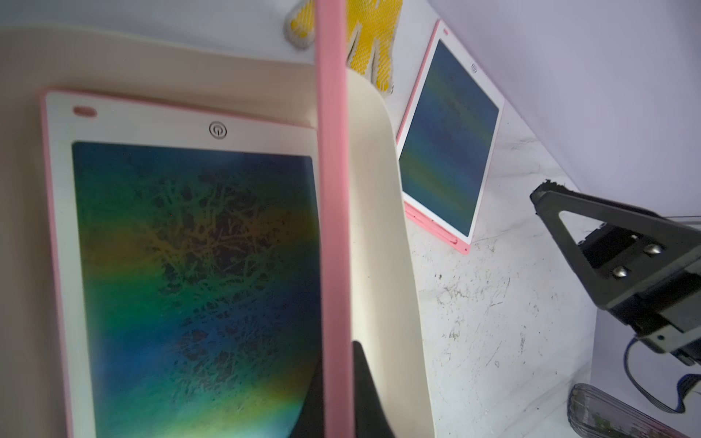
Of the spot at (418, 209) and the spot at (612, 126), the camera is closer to the spot at (418, 209).
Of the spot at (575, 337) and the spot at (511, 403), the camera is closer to the spot at (511, 403).
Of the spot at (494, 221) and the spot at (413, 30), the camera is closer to the spot at (413, 30).
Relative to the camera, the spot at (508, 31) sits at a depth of 392 millimeters.
